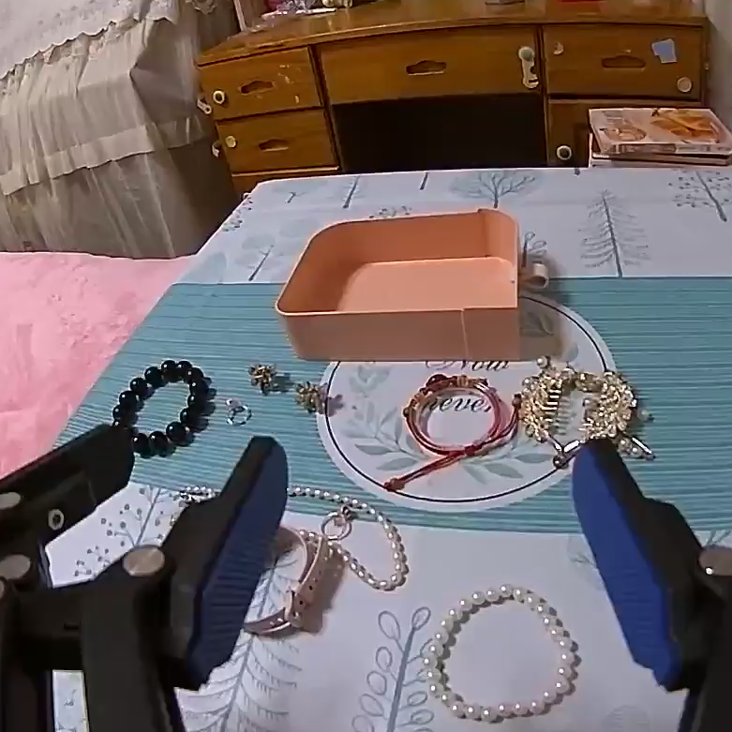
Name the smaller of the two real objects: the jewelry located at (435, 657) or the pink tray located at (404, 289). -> the jewelry
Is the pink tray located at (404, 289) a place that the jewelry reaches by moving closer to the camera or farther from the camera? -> farther
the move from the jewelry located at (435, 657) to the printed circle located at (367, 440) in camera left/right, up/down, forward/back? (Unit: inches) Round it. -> left by 2 inches, then up by 3 inches, then forward by 5 inches
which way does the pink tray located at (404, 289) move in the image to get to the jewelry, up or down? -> down
